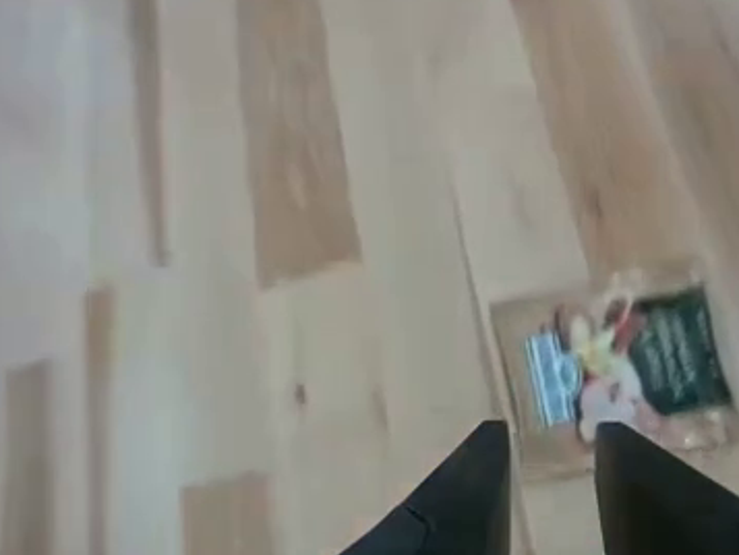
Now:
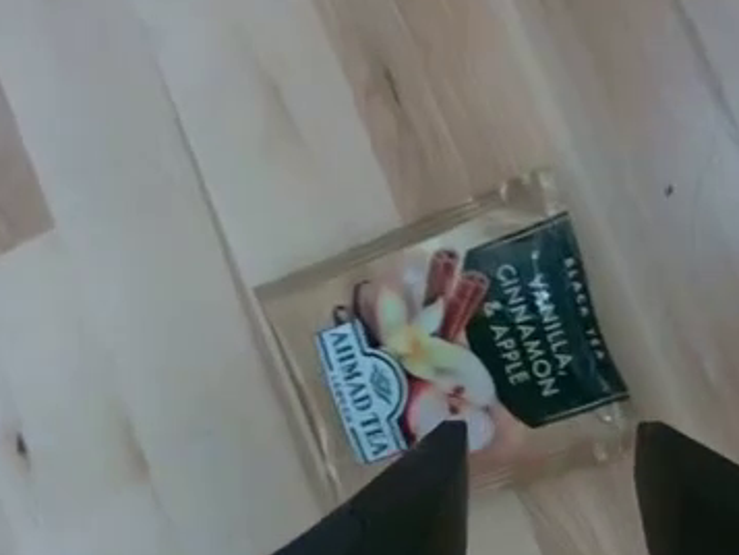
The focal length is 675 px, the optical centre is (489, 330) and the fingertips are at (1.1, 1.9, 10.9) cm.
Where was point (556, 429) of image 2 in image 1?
[679, 418]
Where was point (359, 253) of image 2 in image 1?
[561, 293]
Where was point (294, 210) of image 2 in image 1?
[521, 264]
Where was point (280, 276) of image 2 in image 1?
[506, 301]
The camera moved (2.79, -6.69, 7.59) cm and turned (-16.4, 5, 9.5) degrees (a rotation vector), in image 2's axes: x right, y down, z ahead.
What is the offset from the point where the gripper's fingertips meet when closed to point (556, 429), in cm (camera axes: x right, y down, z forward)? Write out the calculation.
In image 1: (679, 418)
Lens distortion: small
With the camera's turn undone = (679, 418) rotated by (16.4, -5, -9.5) degrees = (614, 197)
Disparity in y = 197 - 429 = -232 px
Pixels from centre = 197 - 330 = -133 px
Depth = (focal length * move down - pixels from centre * move ahead) / disparity = (675 * (-6.69) - (-133) * 7.59) / (-232) = (-4515.75 - (-1009.47)) / (-232) = -3506.28 / (-232) = 15.1 cm
Right of the camera = (x - centre x) * depth / focal length = (556 - 489) * 15.1 / 675 = 1.5 cm
Down from the camera = (y - centre y) * depth / focal length = (429 - 330) * 15.1 / 675 = 2.2 cm
From the fingertips = (right, down, depth) - fingertips = (1.5, 2.2, 15.1) - (1.1, 1.9, 10.9) = (0.4, 0.3, 4.2) cm
Between the fingers? no
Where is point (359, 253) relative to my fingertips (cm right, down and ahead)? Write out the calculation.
In image 1: (561, 293)
Lens distortion: small
With the camera's turn undone = (561, 293) rotated by (16.4, -5, -9.5) degrees = (480, 85)
Disparity in y = 85 - 253 = -168 px
Pixels from centre = 85 - 330 = -245 px
Depth = (focal length * move down - pixels from centre * move ahead) / disparity = (675 * (-6.69) - (-245) * 7.59) / (-168) = (-4515.75 - (-1859.55)) / (-168) = -2656.2 / (-168) = 15.8 cm
Right of the camera = (x - centre x) * depth / focal length = (359 - 489) * 15.8 / 675 = -3.0 cm
Down from the camera = (y - centre y) * depth / focal length = (253 - 330) * 15.8 / 675 = -1.8 cm
From the fingertips = (right, down, depth) - fingertips = (-3.0, -1.8, 15.8) - (1.1, 1.9, 10.9) = (-4.1, -3.7, 4.9) cm
Between the fingers? no
